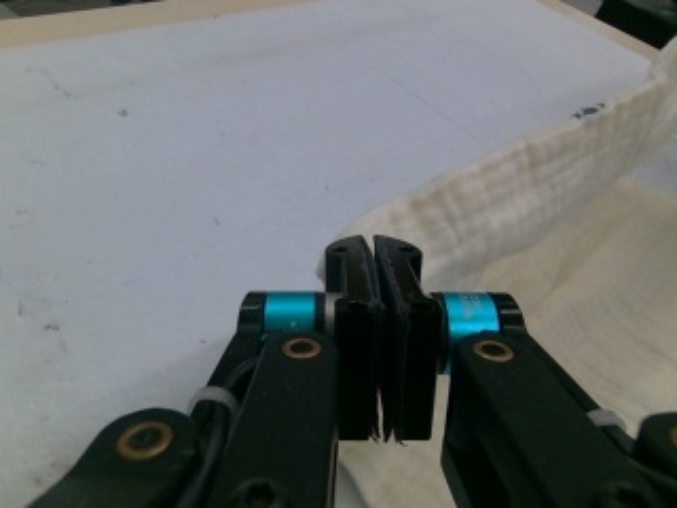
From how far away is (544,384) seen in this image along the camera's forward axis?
63mm

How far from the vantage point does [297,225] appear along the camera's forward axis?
0.235 meters

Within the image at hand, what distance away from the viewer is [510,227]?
0.191m

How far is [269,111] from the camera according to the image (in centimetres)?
29.6

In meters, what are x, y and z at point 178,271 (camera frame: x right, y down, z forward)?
(-0.071, 0.008, 0.201)

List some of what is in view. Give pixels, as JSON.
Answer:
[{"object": "band", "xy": [551, 180]}]

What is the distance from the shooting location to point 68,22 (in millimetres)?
321

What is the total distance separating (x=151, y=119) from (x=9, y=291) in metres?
0.130

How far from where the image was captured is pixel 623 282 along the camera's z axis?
258 mm

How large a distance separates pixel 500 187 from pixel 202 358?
0.442ft

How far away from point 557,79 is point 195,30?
316 mm

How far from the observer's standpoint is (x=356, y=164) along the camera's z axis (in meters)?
0.278

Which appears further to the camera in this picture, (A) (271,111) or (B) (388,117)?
(B) (388,117)

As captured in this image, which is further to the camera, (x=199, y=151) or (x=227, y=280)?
(x=199, y=151)

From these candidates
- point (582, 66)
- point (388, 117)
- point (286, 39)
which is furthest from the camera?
point (582, 66)

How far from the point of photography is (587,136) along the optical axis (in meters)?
0.199

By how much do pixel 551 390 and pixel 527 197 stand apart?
149mm

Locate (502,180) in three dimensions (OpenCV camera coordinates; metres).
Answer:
(0.064, -0.029, 0.183)
